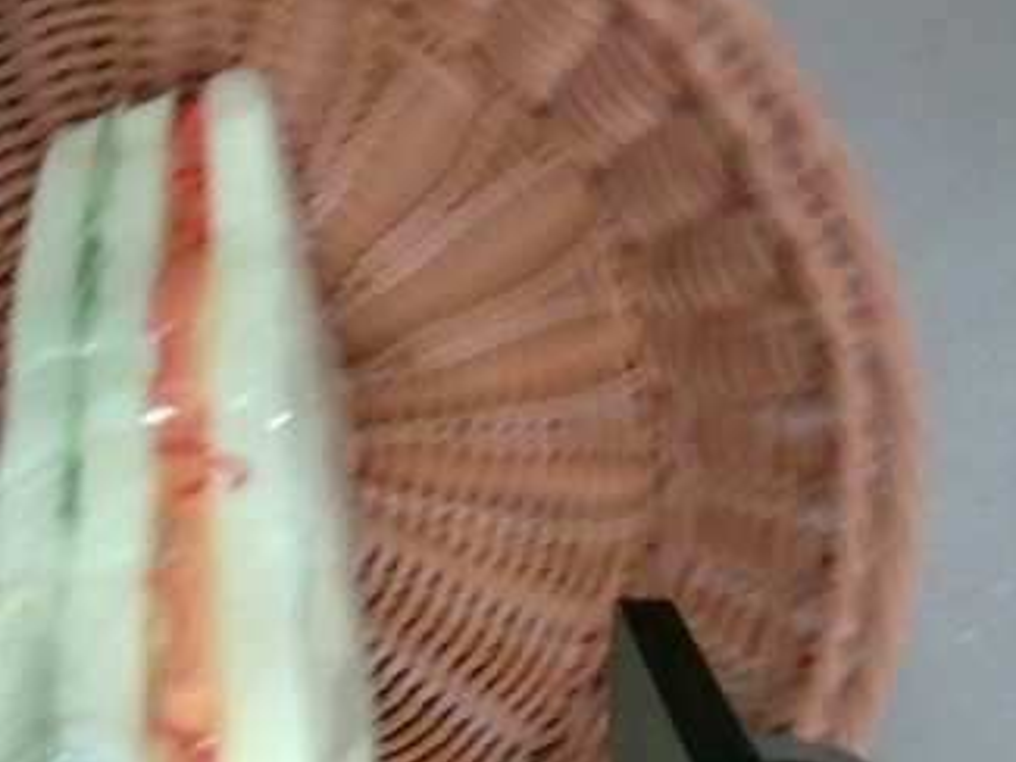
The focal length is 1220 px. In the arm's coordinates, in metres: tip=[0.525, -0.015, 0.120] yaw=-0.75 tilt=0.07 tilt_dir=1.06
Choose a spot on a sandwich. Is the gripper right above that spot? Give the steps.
Sandwich: pixel (167, 501)
Where the gripper would land: (275, 573)
Gap right in the image ≈ -0.017 m
Gap up in the image ≈ 0.008 m
Image right, in the arm's axes = (cos(yaw), sin(yaw)) = (cos(-0.75), sin(-0.75)) = (0.732, -0.682)
Image up, in the arm's axes = (-sin(yaw), cos(yaw)) = (0.682, 0.732)
Move = gap right * image right + gap up * image up = -0.017 * (0.732, -0.682) + 0.008 * (0.682, 0.732) = (-0.007, 0.017) m
Target = tip + move = (0.525, -0.015) + (-0.007, 0.017) = (0.518, 0.002) m
Distance to move = sqrt((-0.007)^2 + 0.017^2) = 0.018 m
Lined up (within 0.02 m)? 0.018 < 0.02, so yes
